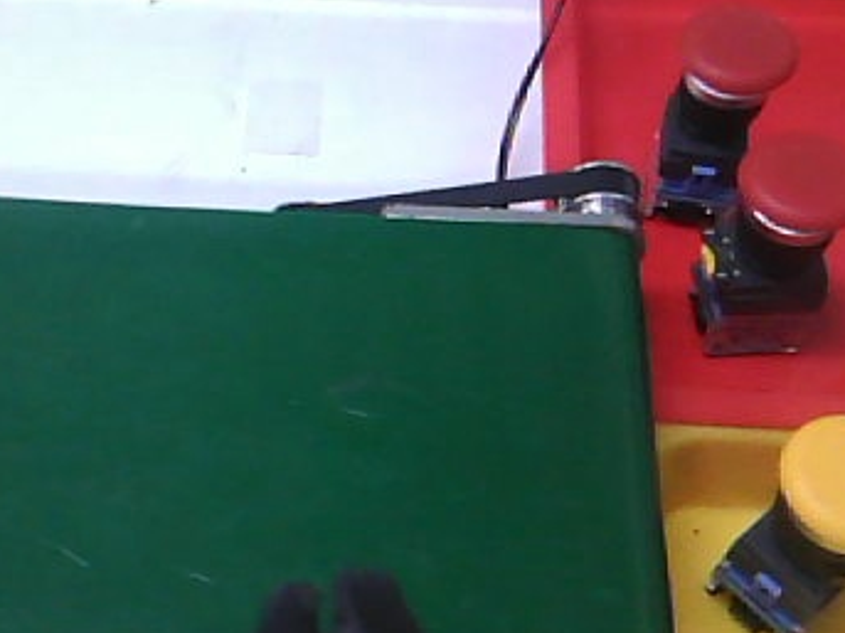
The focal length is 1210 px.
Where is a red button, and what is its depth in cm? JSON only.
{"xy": [740, 50], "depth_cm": 39.4}
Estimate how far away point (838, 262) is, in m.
0.438
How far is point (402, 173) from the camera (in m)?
0.470
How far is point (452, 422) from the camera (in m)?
0.329
